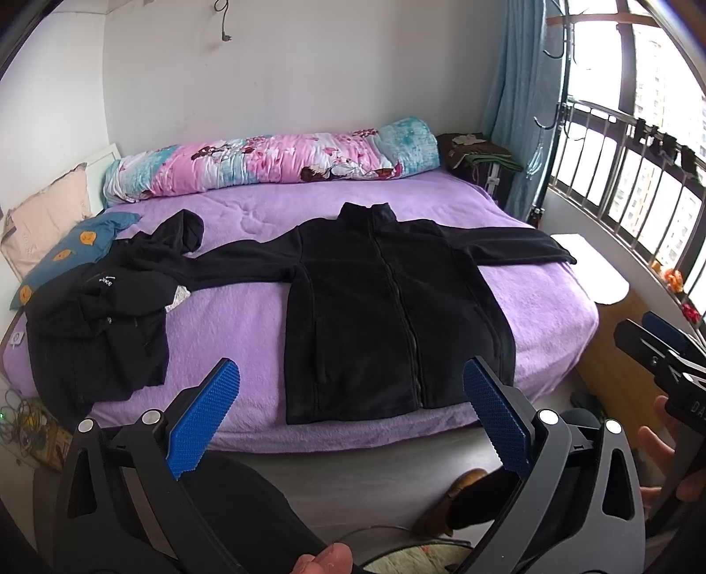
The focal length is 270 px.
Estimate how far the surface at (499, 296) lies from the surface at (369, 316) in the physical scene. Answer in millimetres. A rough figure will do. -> I get 359 mm.
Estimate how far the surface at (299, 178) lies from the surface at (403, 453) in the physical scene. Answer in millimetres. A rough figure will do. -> I get 1205 mm.
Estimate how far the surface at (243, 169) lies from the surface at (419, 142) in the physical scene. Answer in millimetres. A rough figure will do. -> I get 866 mm.
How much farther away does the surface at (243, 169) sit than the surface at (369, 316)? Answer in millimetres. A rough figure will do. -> Roughly 547 mm farther from the camera.
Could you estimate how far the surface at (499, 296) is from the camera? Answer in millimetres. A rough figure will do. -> Maybe 646 mm.
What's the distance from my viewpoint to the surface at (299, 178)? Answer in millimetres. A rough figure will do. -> Estimated at 1204 mm.
